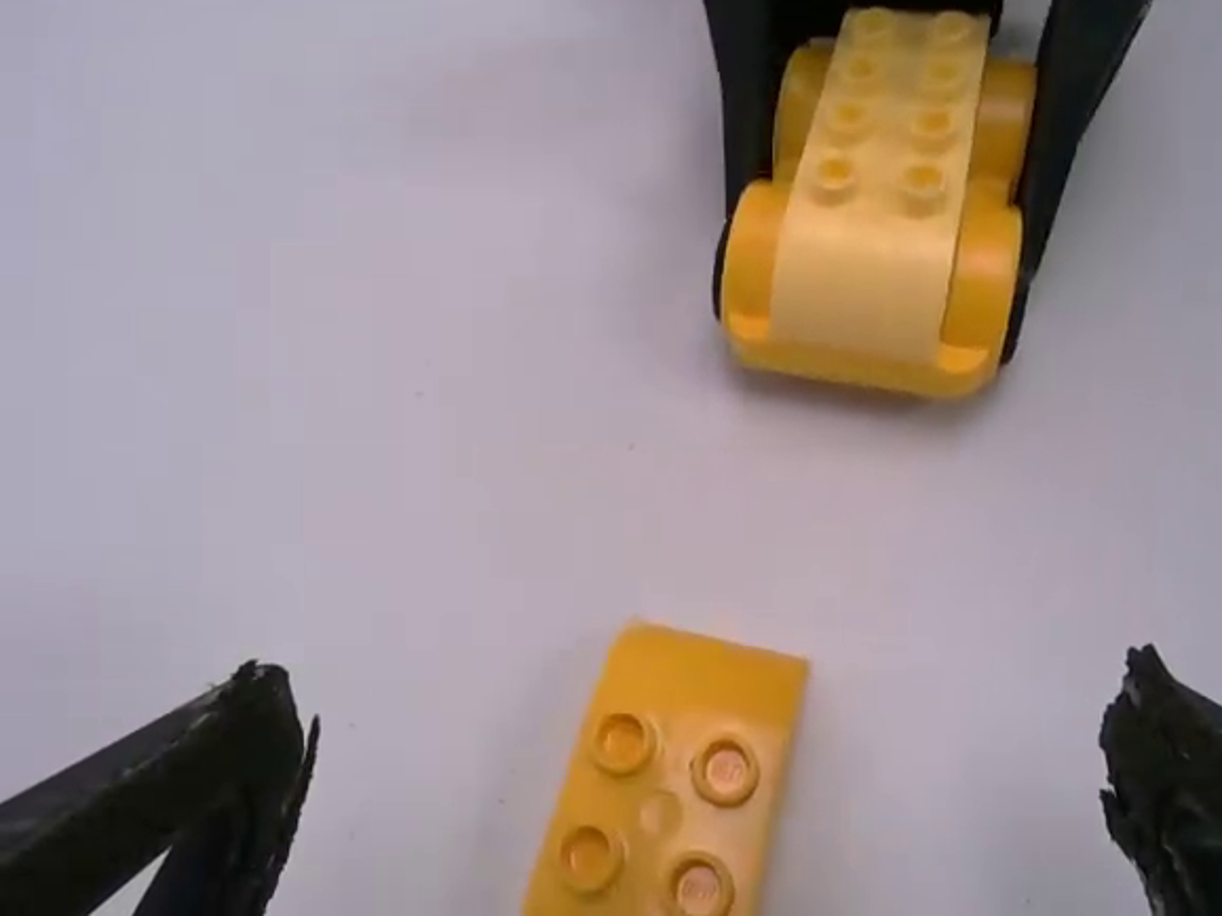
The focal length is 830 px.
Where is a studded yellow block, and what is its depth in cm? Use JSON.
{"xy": [663, 819], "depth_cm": 11.7}
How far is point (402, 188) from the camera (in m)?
0.233
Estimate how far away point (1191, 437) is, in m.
0.163
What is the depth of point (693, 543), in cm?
16.4
